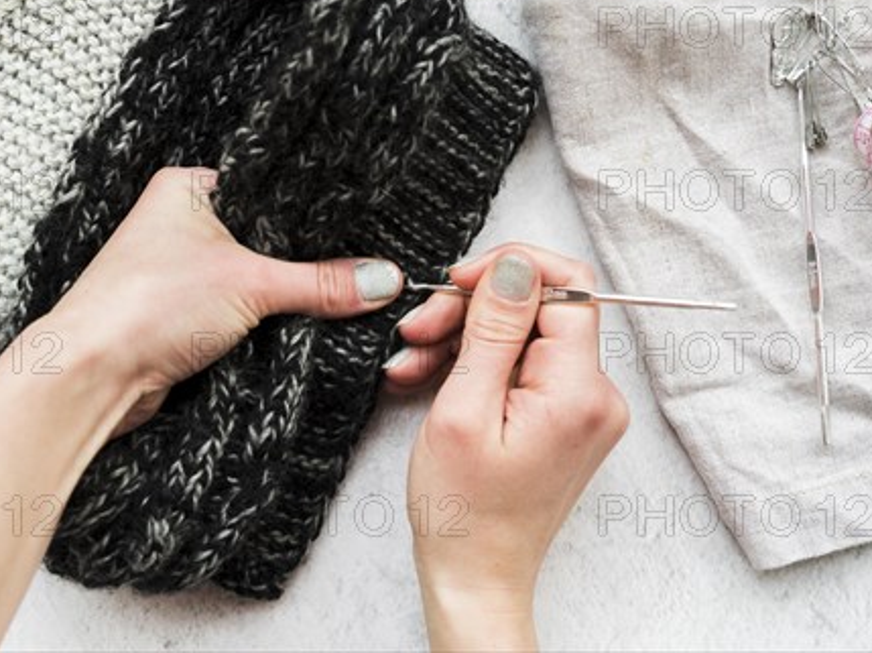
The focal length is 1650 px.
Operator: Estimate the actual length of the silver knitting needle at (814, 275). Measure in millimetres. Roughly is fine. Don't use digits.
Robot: one hundred thirty-seven millimetres
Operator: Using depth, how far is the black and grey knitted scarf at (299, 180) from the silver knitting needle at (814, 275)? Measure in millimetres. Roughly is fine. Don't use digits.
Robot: one hundred ninety millimetres
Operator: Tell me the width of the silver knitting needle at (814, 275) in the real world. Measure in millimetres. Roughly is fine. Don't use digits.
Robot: four millimetres
